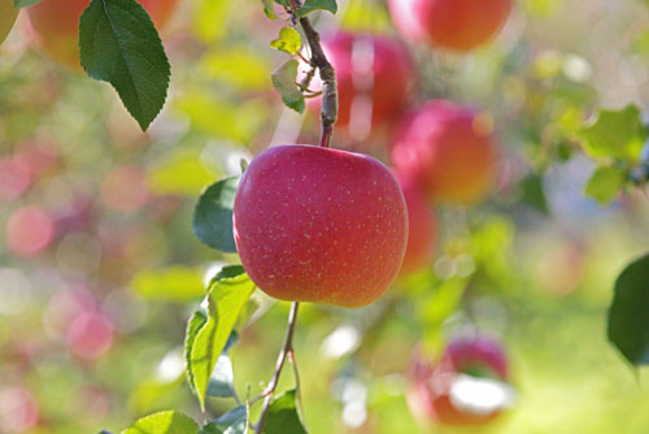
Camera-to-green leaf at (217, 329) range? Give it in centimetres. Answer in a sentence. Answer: The estimated depth of the green leaf at (217, 329) from the camera is 56.1 cm.
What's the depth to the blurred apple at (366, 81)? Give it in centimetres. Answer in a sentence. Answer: As far as I can tell, the blurred apple at (366, 81) is 94.1 cm from the camera.
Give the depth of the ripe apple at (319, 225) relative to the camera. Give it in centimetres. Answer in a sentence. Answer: In this image, the depth of the ripe apple at (319, 225) is roughly 54.1 cm.
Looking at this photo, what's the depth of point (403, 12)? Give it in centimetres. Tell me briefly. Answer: The z-distance from the camera to point (403, 12) is 100.7 cm.
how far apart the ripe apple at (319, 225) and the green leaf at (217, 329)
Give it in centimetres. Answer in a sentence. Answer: Measured in 3D, the distance from the ripe apple at (319, 225) to the green leaf at (217, 329) is 7.1 cm.
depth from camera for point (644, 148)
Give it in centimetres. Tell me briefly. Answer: The camera is separated from point (644, 148) by 70.5 cm.
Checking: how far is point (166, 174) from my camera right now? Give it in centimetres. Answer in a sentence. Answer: Relative to the camera, point (166, 174) sits at a depth of 102.4 cm.
